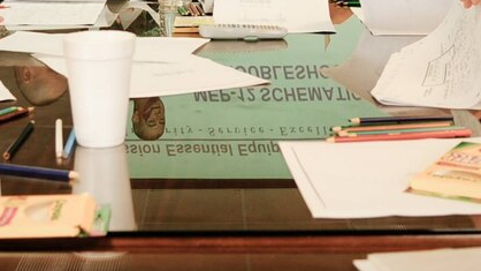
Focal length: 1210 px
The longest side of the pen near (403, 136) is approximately 0.6 ft.
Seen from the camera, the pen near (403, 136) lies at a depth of 4.5 ft.
